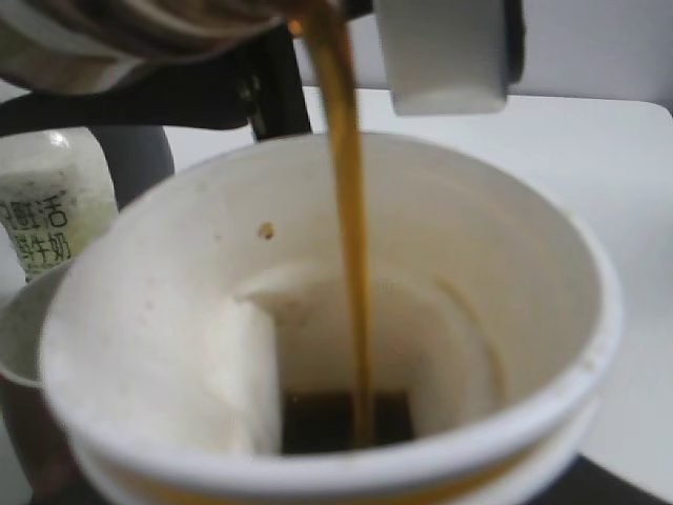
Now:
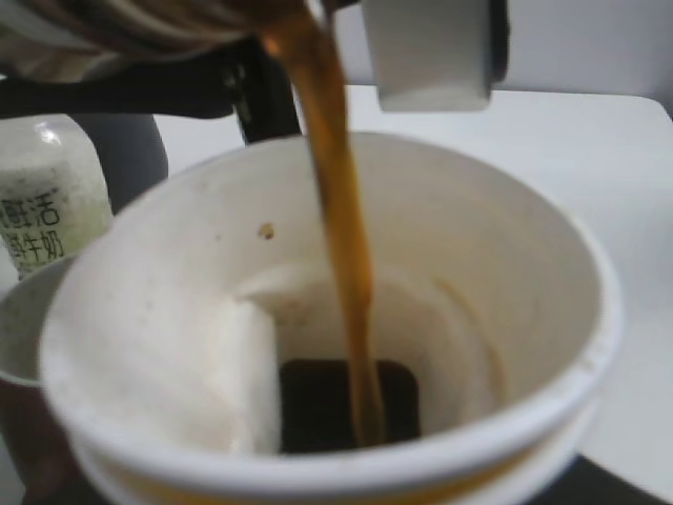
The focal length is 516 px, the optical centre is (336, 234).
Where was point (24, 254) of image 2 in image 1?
[32, 255]
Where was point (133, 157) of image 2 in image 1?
[139, 160]
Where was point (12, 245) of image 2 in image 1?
[20, 247]
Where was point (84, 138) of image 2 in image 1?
[93, 141]
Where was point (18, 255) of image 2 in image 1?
[26, 256]
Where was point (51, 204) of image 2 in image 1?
[59, 206]
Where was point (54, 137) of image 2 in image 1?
[62, 139]
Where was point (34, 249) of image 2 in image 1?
[41, 251]
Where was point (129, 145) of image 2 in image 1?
[136, 148]
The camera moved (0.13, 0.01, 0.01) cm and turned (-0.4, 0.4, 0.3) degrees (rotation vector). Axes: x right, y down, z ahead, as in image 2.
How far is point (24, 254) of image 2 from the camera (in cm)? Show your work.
Match in image 1: (32, 255)
Lens distortion: small
With the camera's turn undone = (32, 255) rotated by (0.4, -0.4, -0.3) degrees = (27, 253)
Shift in x = 27 − 24 = 3 px, too small to triangulate
Depth by eye ≈ 25.7 cm
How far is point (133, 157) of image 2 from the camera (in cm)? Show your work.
Match in image 1: (139, 160)
Lens distortion: small
With the camera's turn undone = (139, 160) rotated by (0.4, -0.4, -0.3) degrees = (134, 157)
Shift in x = 134 − 133 = 1 px, too small to triangulate
Depth by eye ≈ 39.3 cm
